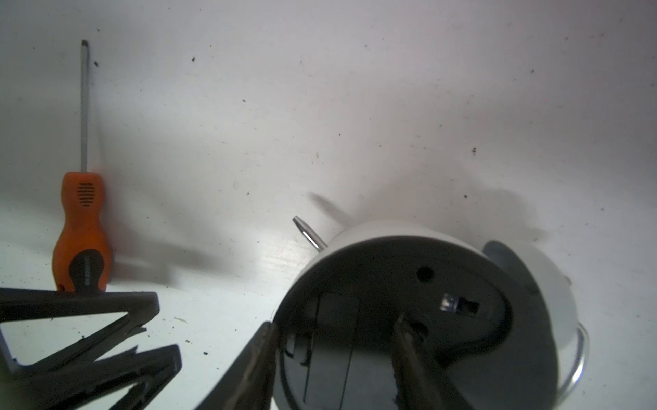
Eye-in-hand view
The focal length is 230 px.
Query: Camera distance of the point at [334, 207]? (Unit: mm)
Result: 125 millimetres
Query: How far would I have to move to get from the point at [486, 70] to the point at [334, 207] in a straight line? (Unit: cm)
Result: 9.3 centimetres
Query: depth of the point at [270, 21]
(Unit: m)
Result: 0.108 metres
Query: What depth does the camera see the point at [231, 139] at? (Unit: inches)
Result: 4.8 inches
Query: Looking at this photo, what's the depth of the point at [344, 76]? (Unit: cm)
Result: 11.0 centimetres
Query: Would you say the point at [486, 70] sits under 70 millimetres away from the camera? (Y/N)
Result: N
